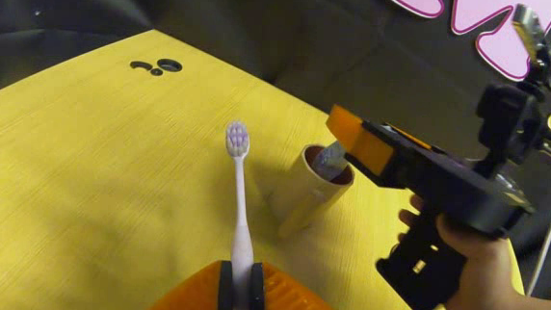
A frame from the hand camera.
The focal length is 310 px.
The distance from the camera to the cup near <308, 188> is 347 millimeters.
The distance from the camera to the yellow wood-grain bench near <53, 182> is 277 millimeters.
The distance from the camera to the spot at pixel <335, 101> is 687 millimeters.
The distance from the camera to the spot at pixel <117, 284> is 237 millimeters.
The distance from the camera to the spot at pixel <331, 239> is 410 millimeters.
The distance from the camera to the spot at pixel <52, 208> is 255 millimeters.
